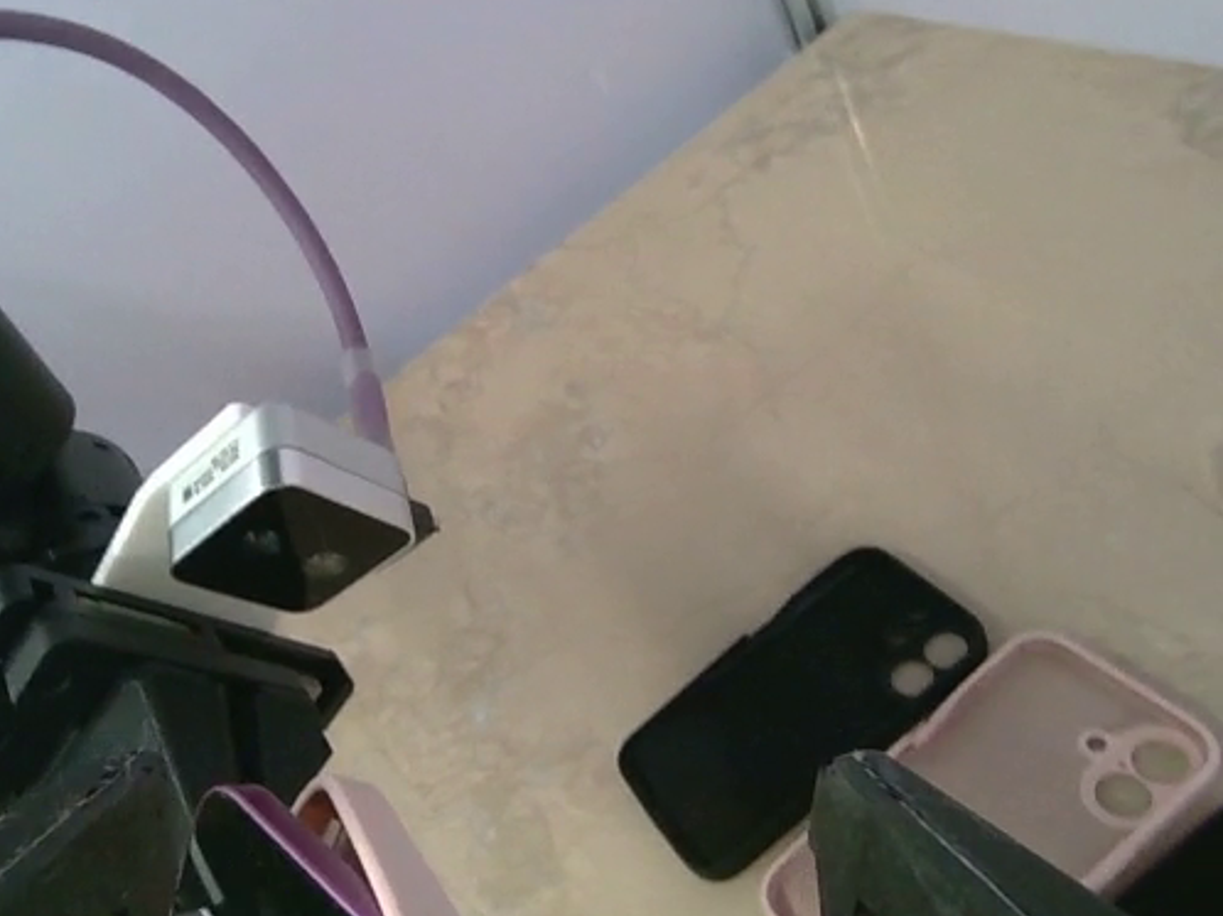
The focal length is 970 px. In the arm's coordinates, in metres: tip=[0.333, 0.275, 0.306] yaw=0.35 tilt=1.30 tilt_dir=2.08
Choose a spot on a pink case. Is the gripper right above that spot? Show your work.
Pink case: at (1052, 735)
Where the gripper would land: below the image
Offset right in the image ~ 0.069 m
Offset up in the image ~ 0.137 m
Image right, in the arm's axes = (cos(yaw), sin(yaw)) = (cos(0.35), sin(0.35)) = (0.939, 0.343)
Image up, in the arm's axes = (-sin(yaw), cos(yaw)) = (-0.343, 0.939)
Move = offset right * image right + offset up * image up = 0.069 * (0.939, 0.343) + 0.137 * (-0.343, 0.939) = (0.018, 0.152) m
Goal = tip + move = (0.333, 0.275) + (0.018, 0.152) = (0.351, 0.427) m
Length of the move = sqrt(0.018**2 + 0.152**2) = 0.153 m
Lined up (within 0.02 m)? 0.153 >= 0.02, so no
